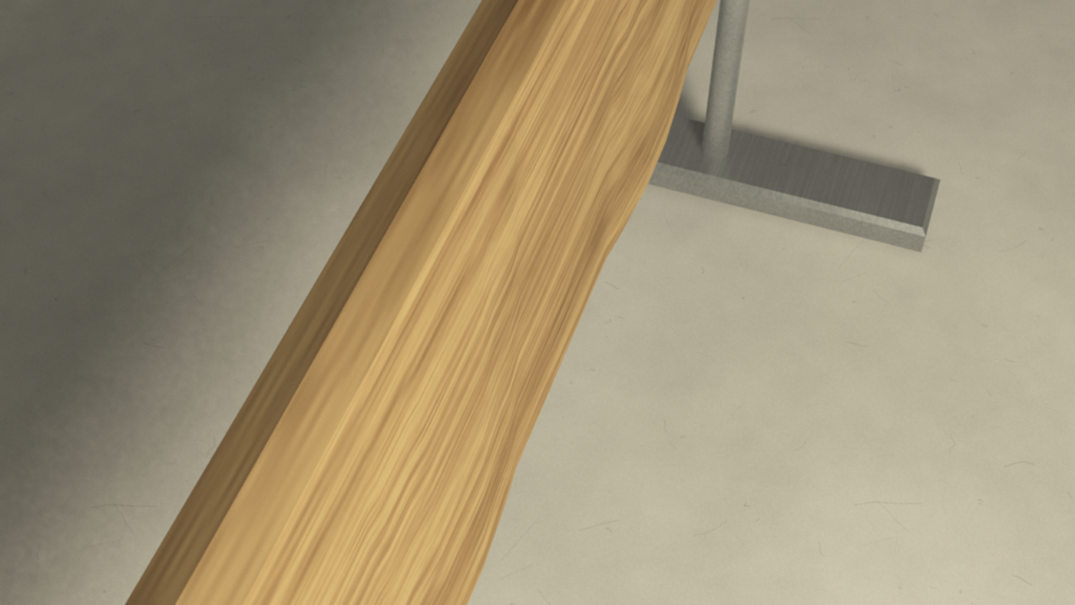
[INFO] the spot at <364, 176> camera range (inches): 22.8
[INFO] the spot at <722, 431> camera range (inches): 19.9
[INFO] the spot at <458, 75> camera range (inches): 10.1
[INFO] the spot at <782, 208> camera range (inches): 22.1
